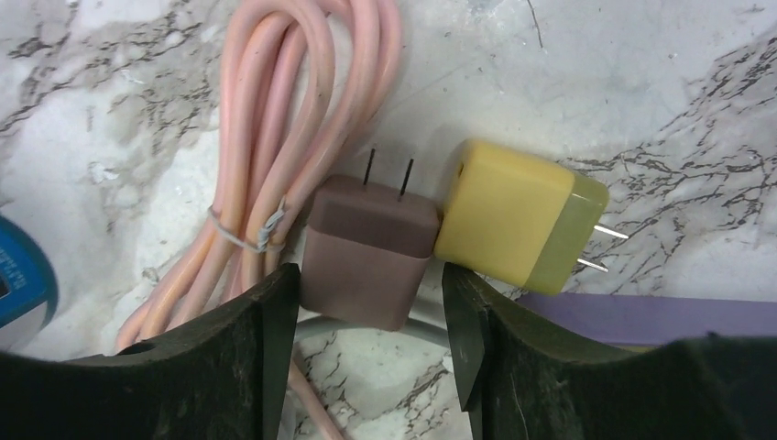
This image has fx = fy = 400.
**With respect to the plug at <524, 205>, does a rightward slide of the gripper in the camera image move it toward it or away from it? Return JSON.**
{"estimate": "toward it"}

**If a waterline drawn on the image rose steadily from its bottom edge, which of the purple power strip at <640, 321> or the plug at <524, 205> would it reach last? Return JSON.**
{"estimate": "the plug"}

